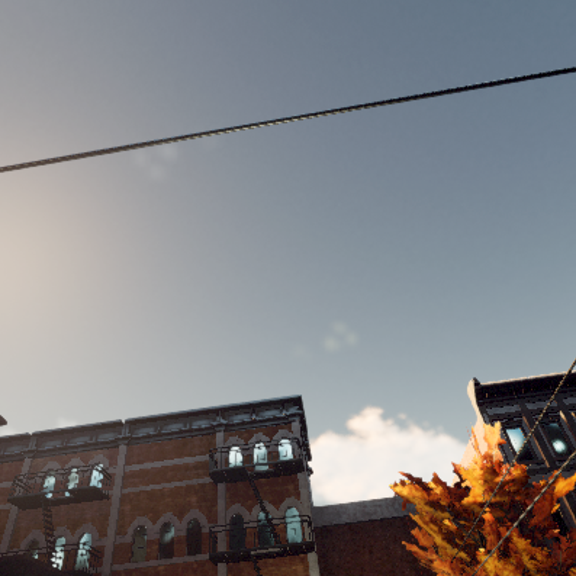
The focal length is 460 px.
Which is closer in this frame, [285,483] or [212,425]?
[285,483]

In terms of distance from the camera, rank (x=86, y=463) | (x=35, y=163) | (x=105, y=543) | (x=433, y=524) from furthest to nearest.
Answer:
(x=86, y=463)
(x=105, y=543)
(x=433, y=524)
(x=35, y=163)

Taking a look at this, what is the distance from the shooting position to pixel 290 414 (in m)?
18.8

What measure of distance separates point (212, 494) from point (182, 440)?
8.31 feet

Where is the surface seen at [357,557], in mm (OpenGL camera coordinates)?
(2471, -9927, -17961)

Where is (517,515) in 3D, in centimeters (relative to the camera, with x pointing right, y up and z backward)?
(531, -531, -1158)

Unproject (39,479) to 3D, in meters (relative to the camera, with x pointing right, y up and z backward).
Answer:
(-9.94, -7.59, -18.35)

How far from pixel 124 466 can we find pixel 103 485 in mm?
975

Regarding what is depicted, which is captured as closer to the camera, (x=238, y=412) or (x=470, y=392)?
(x=238, y=412)

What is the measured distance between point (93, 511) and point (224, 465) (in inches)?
201

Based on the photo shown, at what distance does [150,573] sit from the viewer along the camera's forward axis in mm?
15964

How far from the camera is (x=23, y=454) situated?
18.9m

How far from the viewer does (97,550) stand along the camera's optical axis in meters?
16.2

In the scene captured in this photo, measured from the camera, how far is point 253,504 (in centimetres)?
1709

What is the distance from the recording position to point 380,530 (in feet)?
60.6

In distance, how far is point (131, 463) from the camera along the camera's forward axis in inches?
726

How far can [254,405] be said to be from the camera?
1934 cm

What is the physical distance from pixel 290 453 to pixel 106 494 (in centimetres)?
716

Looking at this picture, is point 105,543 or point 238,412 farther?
point 238,412

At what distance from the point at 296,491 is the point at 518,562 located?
8205 mm

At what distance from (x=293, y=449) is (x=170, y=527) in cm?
531

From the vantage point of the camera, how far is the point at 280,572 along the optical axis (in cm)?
1568

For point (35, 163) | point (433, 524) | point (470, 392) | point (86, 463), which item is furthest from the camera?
point (470, 392)
